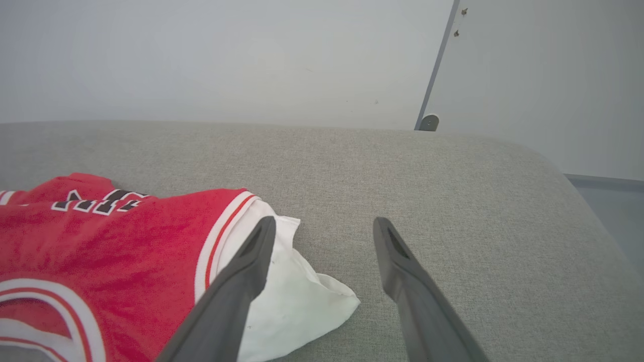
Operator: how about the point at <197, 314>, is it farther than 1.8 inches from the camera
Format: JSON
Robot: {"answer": true}
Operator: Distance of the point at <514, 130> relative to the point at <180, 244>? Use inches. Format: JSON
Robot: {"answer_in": 30.6}
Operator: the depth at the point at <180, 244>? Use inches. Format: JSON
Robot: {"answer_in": 8.0}
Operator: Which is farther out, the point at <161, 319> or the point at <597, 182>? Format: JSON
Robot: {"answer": "point at <597, 182>"}
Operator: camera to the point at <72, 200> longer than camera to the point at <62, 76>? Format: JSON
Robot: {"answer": false}
